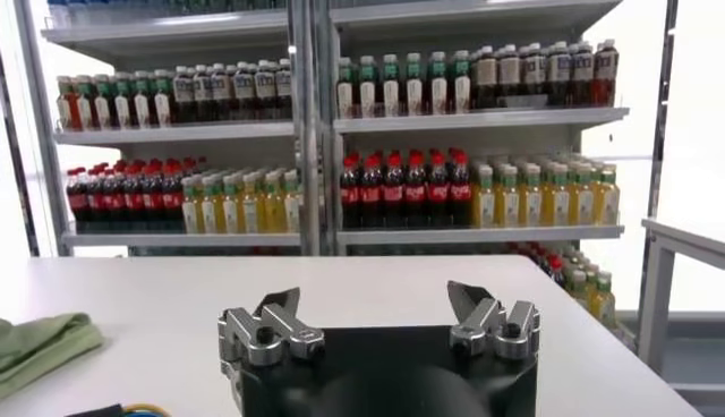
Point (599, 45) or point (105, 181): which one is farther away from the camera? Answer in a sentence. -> Point (105, 181) is further.
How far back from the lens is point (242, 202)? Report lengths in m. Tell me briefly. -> 1.26 m, roughly.
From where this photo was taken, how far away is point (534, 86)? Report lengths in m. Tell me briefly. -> Depth: 1.14 m.
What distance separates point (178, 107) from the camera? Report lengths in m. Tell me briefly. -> 1.26 m.
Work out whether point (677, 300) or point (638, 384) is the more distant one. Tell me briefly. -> Point (677, 300).
